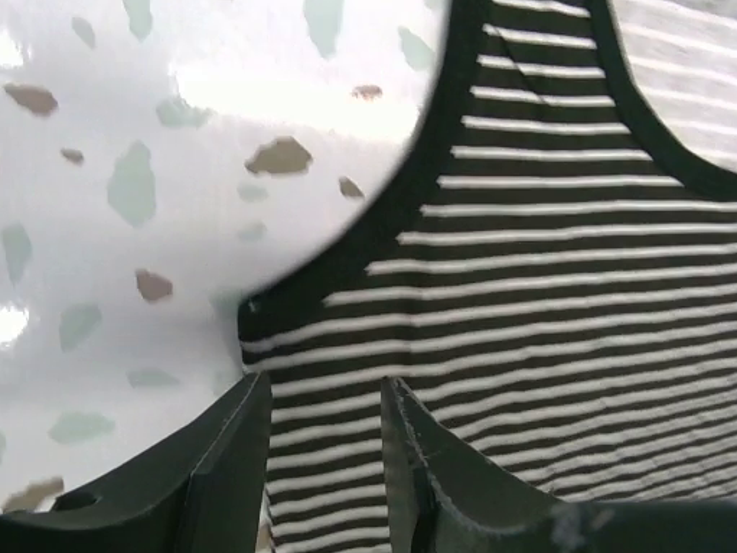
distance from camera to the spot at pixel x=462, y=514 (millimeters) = 62
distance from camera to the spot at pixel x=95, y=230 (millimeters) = 150
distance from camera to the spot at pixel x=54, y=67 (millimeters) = 137
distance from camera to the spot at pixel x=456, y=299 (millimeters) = 200
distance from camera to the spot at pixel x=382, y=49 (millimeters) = 168
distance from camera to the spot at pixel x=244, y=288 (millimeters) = 170
